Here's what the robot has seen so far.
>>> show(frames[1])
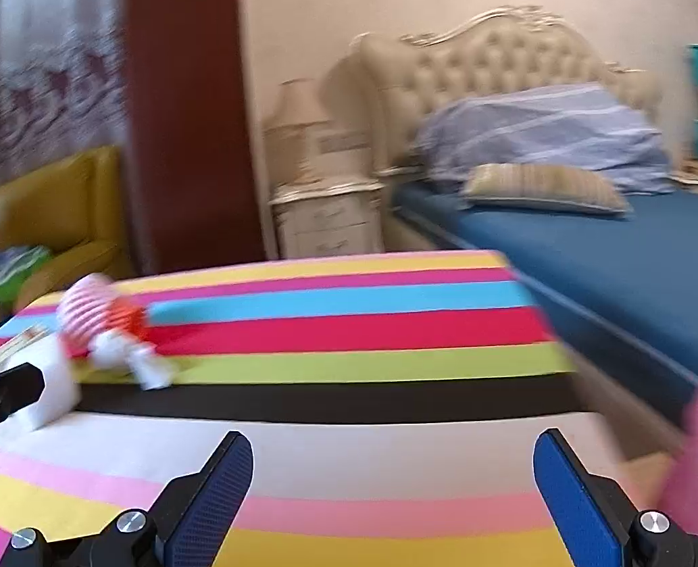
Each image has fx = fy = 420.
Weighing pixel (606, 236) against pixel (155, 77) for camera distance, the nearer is pixel (155, 77).
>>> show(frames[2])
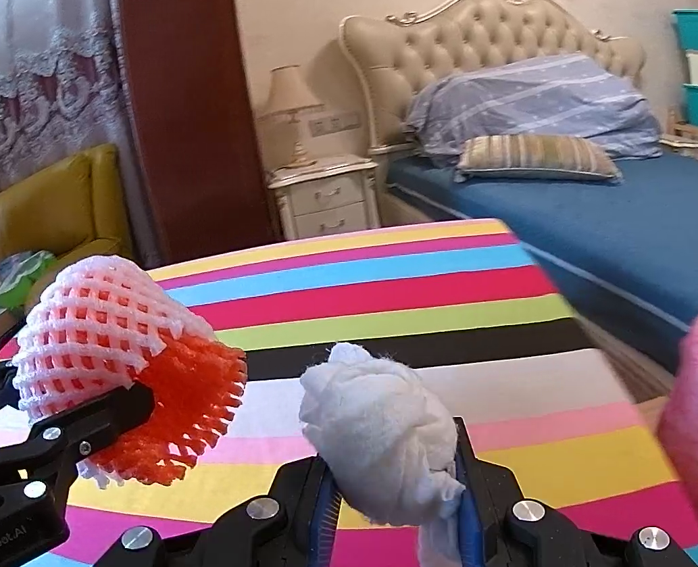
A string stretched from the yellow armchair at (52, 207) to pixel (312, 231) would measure 119 cm.
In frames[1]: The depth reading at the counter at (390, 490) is 19 cm.
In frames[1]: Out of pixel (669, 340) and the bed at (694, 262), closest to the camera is pixel (669, 340).
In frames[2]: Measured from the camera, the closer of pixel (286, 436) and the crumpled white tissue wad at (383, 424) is the crumpled white tissue wad at (383, 424).
